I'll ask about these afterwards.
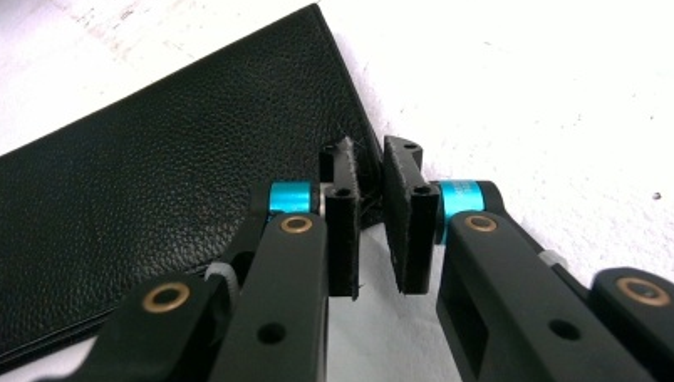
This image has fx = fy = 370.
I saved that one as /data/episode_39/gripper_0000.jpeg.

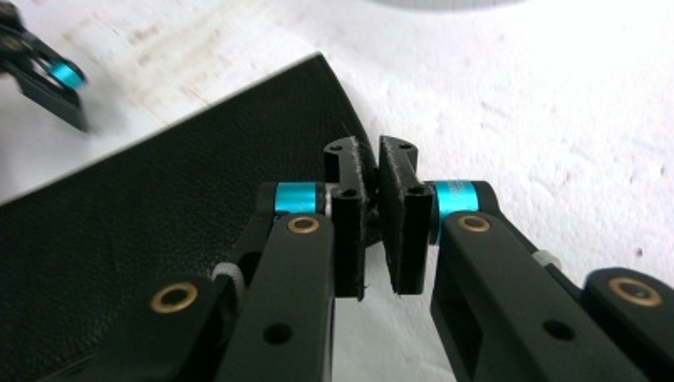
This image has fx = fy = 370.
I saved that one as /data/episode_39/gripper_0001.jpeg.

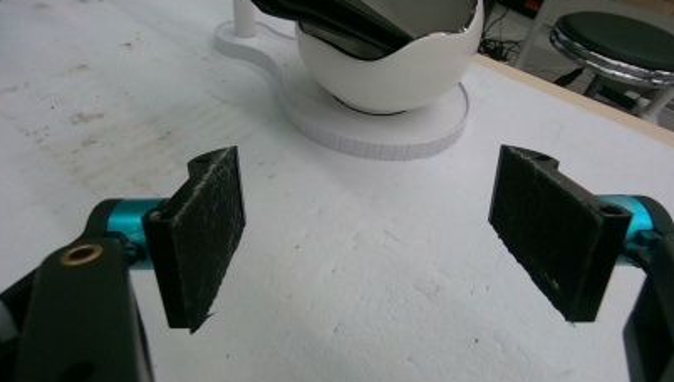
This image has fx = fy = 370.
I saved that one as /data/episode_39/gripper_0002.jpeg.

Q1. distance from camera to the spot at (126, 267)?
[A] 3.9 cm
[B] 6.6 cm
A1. [B] 6.6 cm

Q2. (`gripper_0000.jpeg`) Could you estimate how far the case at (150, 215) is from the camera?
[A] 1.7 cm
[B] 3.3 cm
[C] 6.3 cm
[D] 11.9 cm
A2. [D] 11.9 cm

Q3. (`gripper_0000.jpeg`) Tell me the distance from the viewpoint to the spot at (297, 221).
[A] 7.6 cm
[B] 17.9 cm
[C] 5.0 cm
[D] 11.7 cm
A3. [A] 7.6 cm

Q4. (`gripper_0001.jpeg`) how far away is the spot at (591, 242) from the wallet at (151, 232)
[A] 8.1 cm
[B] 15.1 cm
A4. [B] 15.1 cm

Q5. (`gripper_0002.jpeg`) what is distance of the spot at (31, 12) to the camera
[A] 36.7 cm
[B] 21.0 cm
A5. [A] 36.7 cm

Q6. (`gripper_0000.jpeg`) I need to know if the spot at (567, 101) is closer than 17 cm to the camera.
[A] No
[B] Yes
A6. [B] Yes

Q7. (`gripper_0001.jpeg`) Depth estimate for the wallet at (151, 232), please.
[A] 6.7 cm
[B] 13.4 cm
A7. [B] 13.4 cm

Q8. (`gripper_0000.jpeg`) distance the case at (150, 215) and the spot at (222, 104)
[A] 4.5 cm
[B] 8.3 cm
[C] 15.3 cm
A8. [A] 4.5 cm

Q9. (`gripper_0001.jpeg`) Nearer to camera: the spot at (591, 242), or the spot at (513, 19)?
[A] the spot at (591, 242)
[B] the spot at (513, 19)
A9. [A] the spot at (591, 242)

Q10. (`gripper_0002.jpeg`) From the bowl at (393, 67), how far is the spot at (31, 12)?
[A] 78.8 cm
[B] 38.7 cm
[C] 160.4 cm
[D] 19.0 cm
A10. [B] 38.7 cm

